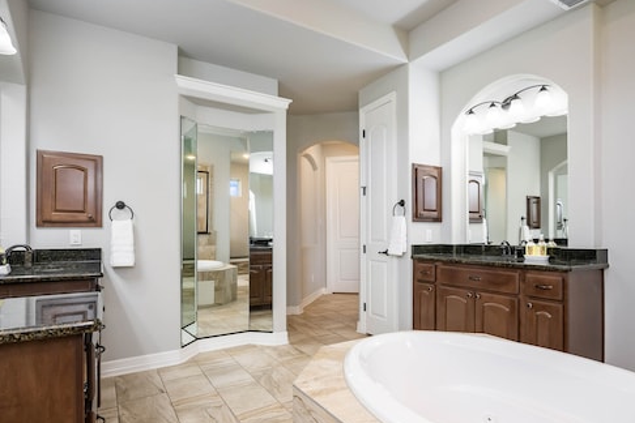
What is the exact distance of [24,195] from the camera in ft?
8.52

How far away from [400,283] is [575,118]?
200cm

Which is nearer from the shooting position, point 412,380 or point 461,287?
point 412,380

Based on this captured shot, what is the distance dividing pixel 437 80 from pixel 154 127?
2.72 metres

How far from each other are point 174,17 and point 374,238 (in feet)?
8.67

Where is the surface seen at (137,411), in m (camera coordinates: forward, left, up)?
(2.27, 1.11, -1.25)

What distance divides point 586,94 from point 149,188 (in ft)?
11.1

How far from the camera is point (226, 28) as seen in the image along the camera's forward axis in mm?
2943

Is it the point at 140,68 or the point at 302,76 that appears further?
the point at 302,76

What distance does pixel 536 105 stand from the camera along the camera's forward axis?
2.99m

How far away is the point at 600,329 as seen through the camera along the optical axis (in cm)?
243

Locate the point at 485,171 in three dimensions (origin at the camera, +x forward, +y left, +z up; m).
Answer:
(3.50, -1.64, 0.38)

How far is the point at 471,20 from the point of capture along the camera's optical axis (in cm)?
293

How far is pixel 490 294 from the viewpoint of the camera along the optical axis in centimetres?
268

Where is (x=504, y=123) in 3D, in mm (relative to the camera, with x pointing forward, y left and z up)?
(3272, -1706, 795)

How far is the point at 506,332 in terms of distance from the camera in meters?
2.54

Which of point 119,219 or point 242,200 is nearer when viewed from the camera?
point 119,219

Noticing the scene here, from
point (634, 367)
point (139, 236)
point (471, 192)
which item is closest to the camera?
point (634, 367)

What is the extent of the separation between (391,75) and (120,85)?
8.08 ft

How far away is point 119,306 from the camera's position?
290 cm

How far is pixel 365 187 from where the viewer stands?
409cm

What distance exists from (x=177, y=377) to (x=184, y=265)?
0.93 metres

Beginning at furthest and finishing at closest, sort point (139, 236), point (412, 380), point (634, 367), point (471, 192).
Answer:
point (471, 192)
point (139, 236)
point (634, 367)
point (412, 380)
